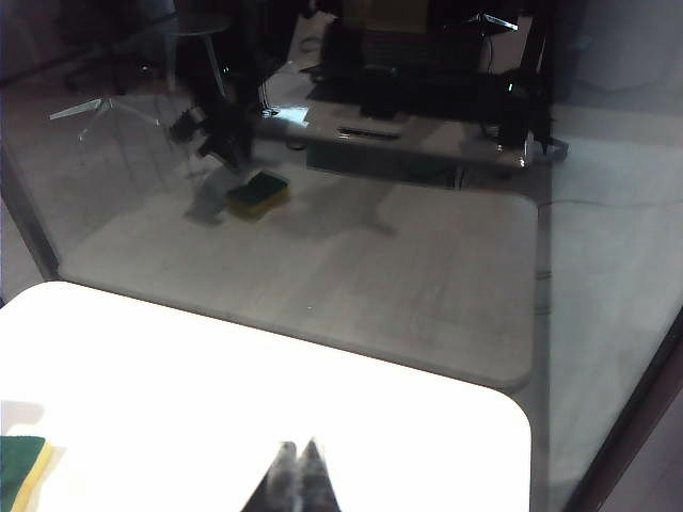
shallower of the spot at pixel (x=219, y=411) and the spot at pixel (x=395, y=324): The spot at pixel (x=219, y=411).
shallower of the spot at pixel (x=617, y=488) and the spot at pixel (x=355, y=197): The spot at pixel (x=617, y=488).
shallower of the spot at pixel (x=372, y=324) and the spot at pixel (x=40, y=480): The spot at pixel (x=40, y=480).
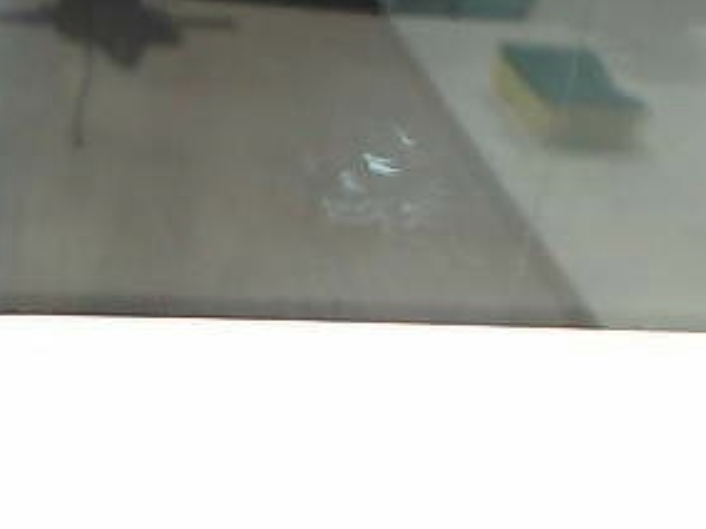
shallower of the spot at pixel (x=379, y=435) and the spot at pixel (x=384, y=326): The spot at pixel (x=379, y=435).
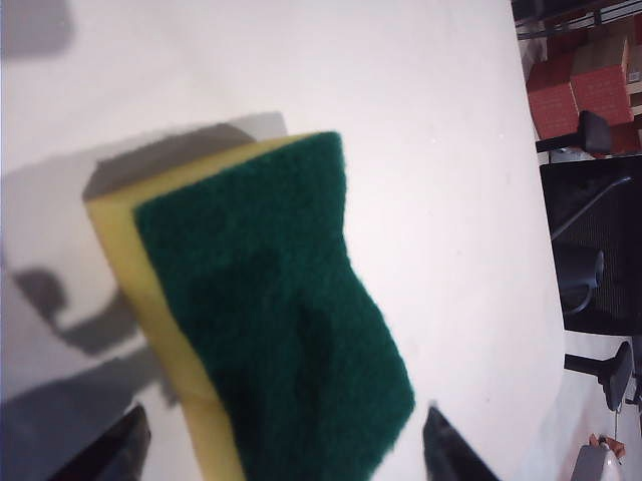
shallower of the spot at pixel (x=620, y=230) and the spot at pixel (x=206, y=294): The spot at pixel (x=206, y=294).
